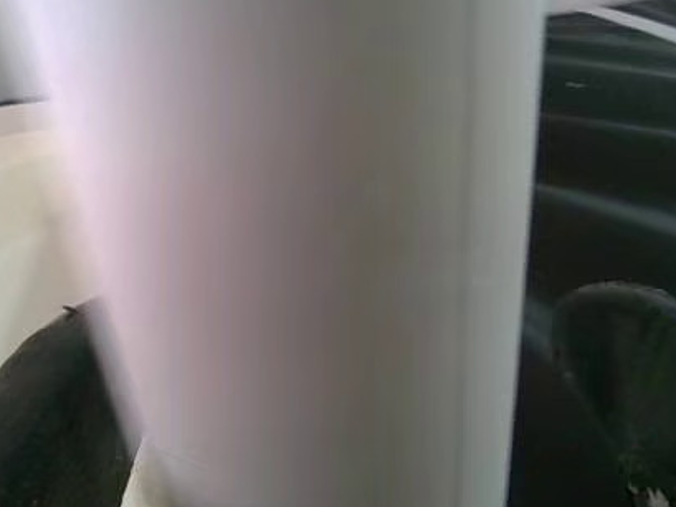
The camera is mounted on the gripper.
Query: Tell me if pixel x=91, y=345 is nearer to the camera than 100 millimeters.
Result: yes
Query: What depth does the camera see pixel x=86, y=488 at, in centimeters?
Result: Approximately 6.5 centimeters.
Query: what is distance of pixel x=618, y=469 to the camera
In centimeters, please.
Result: I'd say 7.7 centimeters.
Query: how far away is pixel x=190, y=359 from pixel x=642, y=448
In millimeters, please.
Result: Estimated: 52 millimeters.
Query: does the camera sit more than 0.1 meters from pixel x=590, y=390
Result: no
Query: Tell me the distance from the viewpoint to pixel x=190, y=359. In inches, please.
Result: 2.4 inches, roughly.
